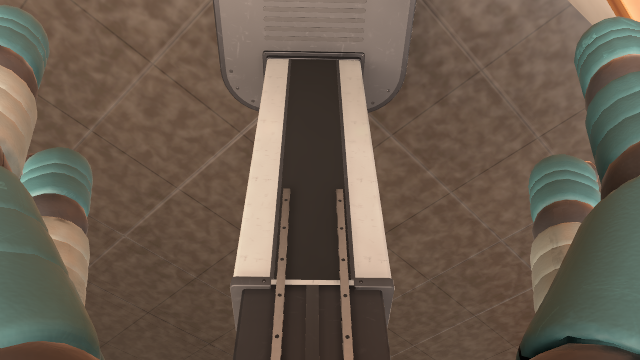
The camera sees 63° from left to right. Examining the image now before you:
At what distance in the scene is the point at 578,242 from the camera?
6.4 cm

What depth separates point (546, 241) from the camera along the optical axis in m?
0.114

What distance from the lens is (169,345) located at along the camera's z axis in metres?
2.362

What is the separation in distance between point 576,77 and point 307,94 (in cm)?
89.7

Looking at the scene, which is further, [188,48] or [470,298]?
[470,298]

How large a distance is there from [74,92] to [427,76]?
103.1 cm

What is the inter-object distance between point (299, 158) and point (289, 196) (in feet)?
0.339

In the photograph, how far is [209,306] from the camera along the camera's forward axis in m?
2.177

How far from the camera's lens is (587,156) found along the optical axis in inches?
66.12

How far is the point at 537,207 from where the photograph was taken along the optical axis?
5.02 inches

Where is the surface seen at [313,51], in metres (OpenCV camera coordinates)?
(-0.015, -0.291, 1.173)

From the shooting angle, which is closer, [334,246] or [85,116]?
[334,246]

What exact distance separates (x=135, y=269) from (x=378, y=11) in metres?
1.433

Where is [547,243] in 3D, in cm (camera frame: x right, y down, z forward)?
(5.0, 1.4, 11.3)

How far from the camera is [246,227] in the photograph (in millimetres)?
752

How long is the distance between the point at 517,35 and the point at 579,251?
149.8 centimetres

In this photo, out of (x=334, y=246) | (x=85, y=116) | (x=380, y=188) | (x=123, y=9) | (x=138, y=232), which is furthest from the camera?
(x=138, y=232)

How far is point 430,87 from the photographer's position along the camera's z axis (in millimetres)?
1514

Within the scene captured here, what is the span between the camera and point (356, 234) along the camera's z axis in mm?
746

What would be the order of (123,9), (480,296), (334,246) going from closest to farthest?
1. (334,246)
2. (123,9)
3. (480,296)

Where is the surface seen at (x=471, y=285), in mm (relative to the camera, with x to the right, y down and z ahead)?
(614, 428, 2098)

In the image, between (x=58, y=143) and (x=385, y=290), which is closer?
(x=385, y=290)

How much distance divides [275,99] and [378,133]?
0.648 metres
